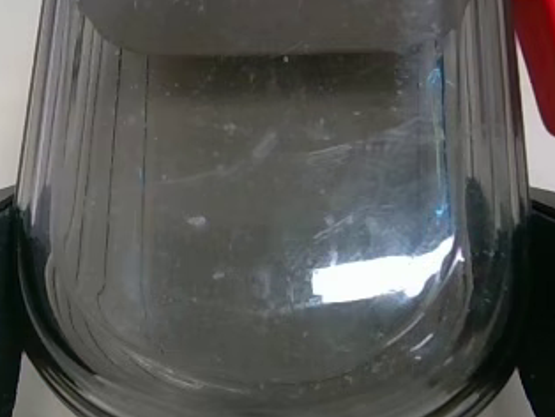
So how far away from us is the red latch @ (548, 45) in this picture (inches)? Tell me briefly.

The distance between the lens and the red latch @ (548, 45) is 3.9 inches.

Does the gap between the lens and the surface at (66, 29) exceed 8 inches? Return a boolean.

False

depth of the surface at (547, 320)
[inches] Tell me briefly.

In this image, the depth of the surface at (547, 320) is roughly 3.4 inches.

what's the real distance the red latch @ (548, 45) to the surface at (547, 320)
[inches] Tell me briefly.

Taking depth into account, the red latch @ (548, 45) and the surface at (547, 320) are 1.5 inches apart.

